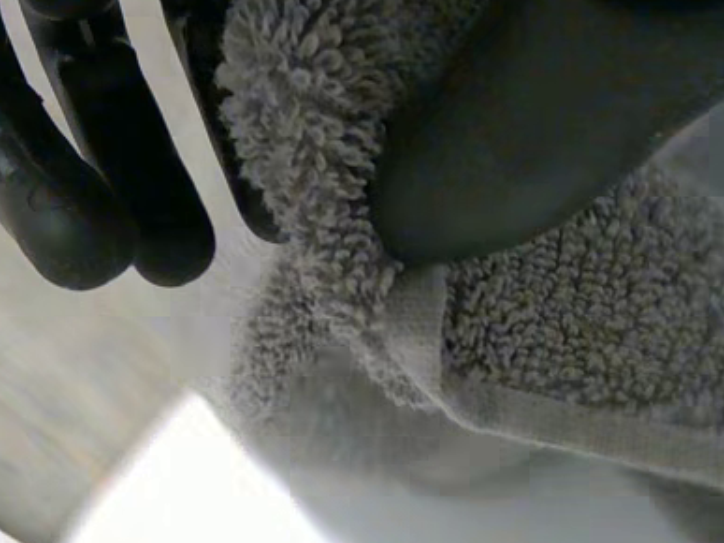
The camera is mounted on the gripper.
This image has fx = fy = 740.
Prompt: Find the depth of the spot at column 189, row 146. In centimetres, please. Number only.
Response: 60.5

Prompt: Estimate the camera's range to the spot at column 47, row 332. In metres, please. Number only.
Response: 0.597

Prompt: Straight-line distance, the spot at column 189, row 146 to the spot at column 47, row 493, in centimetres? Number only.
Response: 33.3

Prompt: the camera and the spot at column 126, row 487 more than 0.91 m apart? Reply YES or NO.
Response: NO.

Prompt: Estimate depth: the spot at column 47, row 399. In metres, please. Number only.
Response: 0.609

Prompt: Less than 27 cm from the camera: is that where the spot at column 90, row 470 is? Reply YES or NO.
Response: NO.

